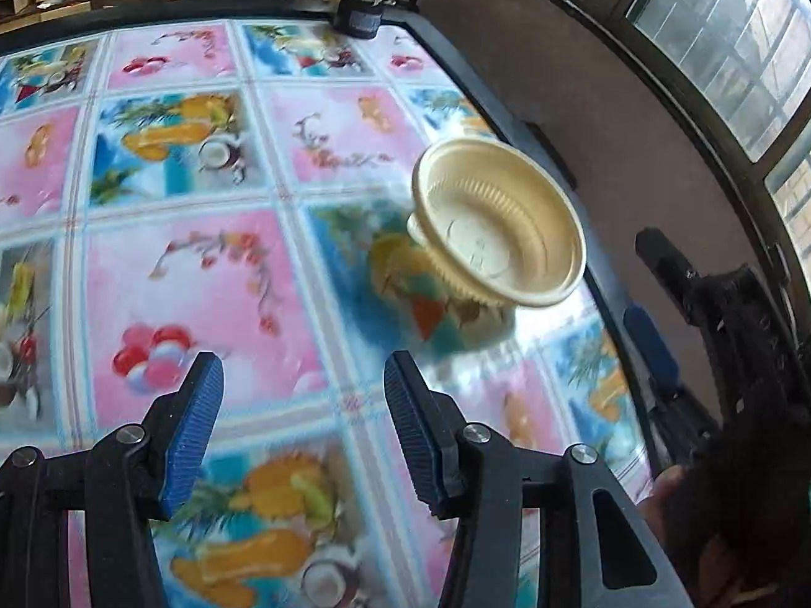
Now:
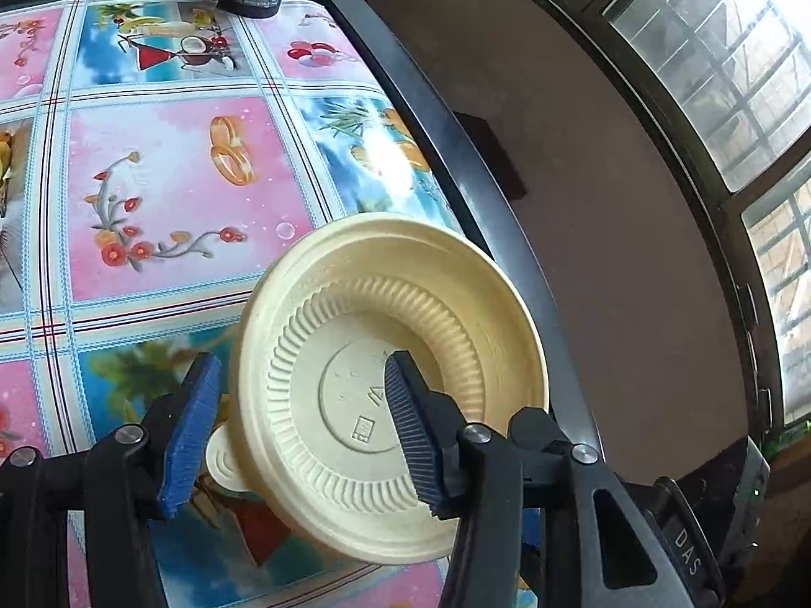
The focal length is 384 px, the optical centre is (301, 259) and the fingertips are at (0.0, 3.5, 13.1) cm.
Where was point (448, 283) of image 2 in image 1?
[515, 184]
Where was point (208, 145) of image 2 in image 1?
[359, 112]
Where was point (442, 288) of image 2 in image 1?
[512, 188]
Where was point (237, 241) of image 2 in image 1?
[389, 161]
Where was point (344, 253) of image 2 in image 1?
[452, 157]
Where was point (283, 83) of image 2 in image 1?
[394, 80]
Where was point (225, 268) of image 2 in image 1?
[385, 173]
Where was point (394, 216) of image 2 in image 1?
[479, 139]
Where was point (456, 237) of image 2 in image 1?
[520, 157]
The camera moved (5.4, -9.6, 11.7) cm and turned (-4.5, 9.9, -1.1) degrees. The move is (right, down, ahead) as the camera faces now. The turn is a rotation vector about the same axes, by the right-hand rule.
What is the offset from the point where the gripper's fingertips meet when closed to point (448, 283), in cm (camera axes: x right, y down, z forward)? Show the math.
Match in image 1: (515, 184)
Lens distortion: too large to triangulate
Depth ~ 17.8 cm
Right of the camera ~ 7.2 cm
Down from the camera ~ 1.1 cm
Offset = (right, down, depth) - fingertips = (7.2, 1.1, 17.8) - (0.0, 3.5, 13.1) = (7.2, -2.4, 4.7) cm
Between the fingers? no
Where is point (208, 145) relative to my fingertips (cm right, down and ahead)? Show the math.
Match in image 1: (359, 112)
Lens distortion: too large to triangulate
Depth ~ 20.8 cm
Right of the camera ~ -5.4 cm
Down from the camera ~ -6.5 cm
Offset = (right, down, depth) - fingertips = (-5.4, -6.5, 20.8) - (0.0, 3.5, 13.1) = (-5.4, -10.0, 7.7) cm
Between the fingers? no
